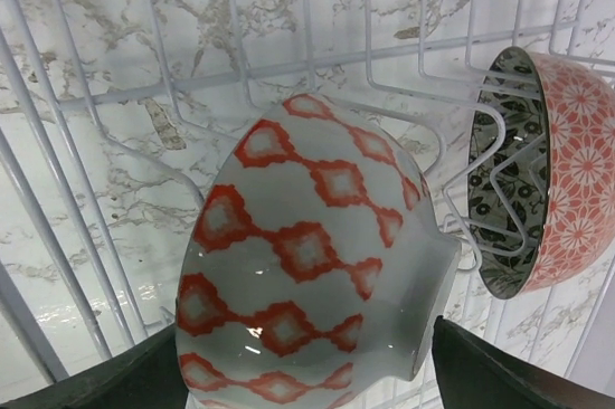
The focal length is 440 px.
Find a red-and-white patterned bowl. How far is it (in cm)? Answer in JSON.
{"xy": [318, 262], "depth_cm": 10.9}
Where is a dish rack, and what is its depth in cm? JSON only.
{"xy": [413, 78], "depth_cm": 24.2}
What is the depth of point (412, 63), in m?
0.237
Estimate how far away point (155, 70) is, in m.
0.187
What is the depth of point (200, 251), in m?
0.108
